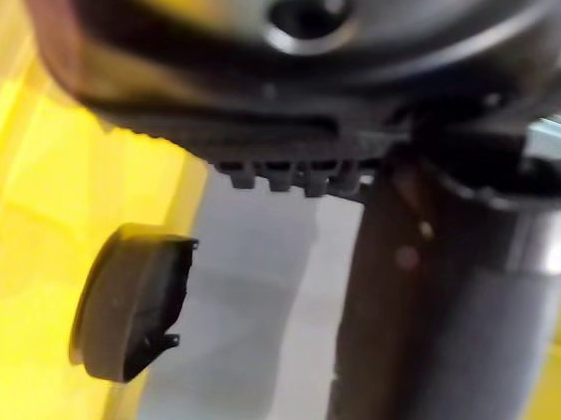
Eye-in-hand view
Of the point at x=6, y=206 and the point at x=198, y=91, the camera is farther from the point at x=6, y=206.
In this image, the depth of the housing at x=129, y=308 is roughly 9.7 inches.
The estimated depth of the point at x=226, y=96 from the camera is 2.0 inches.
